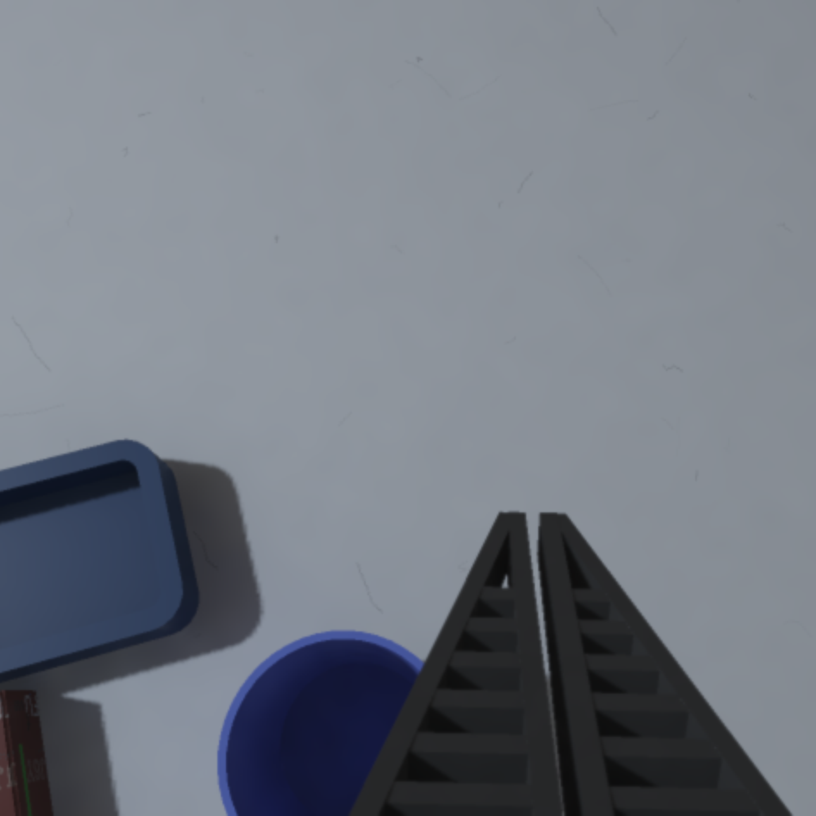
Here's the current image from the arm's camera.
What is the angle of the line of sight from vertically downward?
~17°
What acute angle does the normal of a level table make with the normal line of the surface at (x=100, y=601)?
~0°
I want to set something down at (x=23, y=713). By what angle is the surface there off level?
~90°
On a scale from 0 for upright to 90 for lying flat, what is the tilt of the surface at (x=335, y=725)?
~90°
